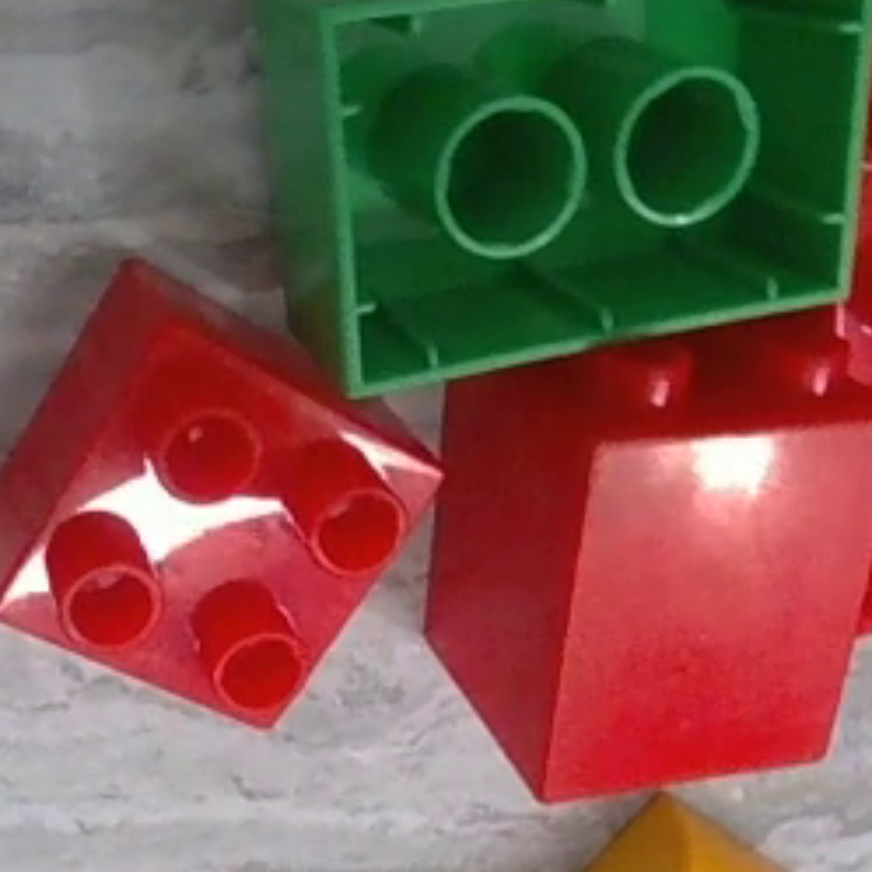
If the items were listed from top to bottom as they appear in the image, would the smooth-faced red block located at (663, 572) come before the green brick located at (569, 169)?
1. yes
2. no
Answer: 2.
Someone meant to say 'the left one' of the smooth-faced red block located at (663, 572) and the red four-stud brick located at (201, 537), as the camera sees them, but said 'the right one' by mistake. Which did they intend, the smooth-faced red block located at (663, 572) or the red four-stud brick located at (201, 537)?
1. the smooth-faced red block
2. the red four-stud brick
Answer: 2.
If a crop mistakenly cut the smooth-faced red block located at (663, 572) out of the photo, which half was removed, left or right?
1. right
2. left
Answer: 1.
If this photo were flipped upside down, would the red four-stud brick located at (201, 537) appear below the green brick located at (569, 169)?
1. yes
2. no
Answer: 2.
If the robot finishes with the green brick located at (569, 169) and moves on to the red four-stud brick located at (201, 537), is its sideways motion in the image to the left or right?
1. right
2. left
Answer: 2.
